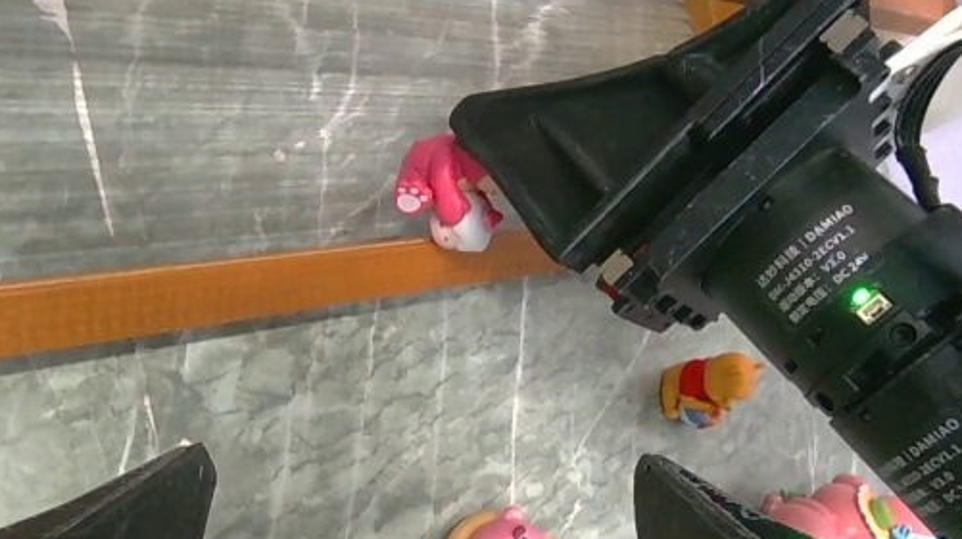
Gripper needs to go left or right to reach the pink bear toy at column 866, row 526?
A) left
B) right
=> B
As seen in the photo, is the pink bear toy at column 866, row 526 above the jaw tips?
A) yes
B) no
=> B
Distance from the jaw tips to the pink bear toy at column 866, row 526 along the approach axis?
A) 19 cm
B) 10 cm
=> B
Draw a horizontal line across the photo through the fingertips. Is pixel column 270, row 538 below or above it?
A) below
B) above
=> A
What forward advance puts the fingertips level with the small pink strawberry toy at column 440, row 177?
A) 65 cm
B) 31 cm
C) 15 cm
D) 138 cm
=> C
